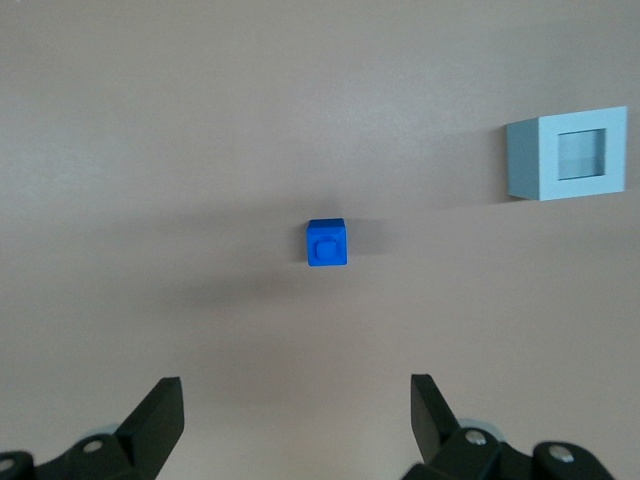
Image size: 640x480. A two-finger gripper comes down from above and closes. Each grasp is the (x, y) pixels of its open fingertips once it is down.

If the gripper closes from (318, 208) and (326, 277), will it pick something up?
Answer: Yes

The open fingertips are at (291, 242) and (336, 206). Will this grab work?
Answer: No

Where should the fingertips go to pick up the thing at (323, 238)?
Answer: [[300, 244], [354, 242]]

